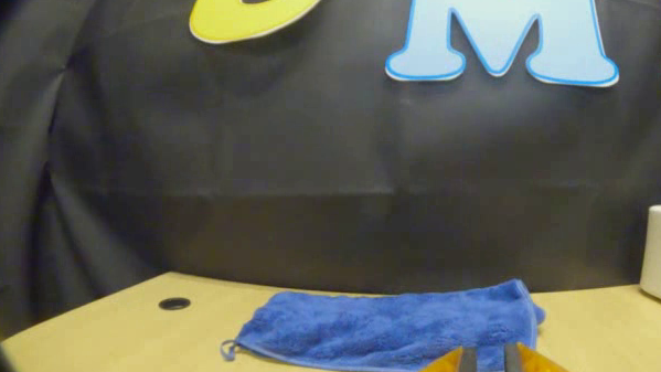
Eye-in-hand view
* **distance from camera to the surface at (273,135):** 612 millimetres
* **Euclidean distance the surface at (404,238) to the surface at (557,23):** 509 millimetres
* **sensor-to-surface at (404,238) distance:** 561 millimetres
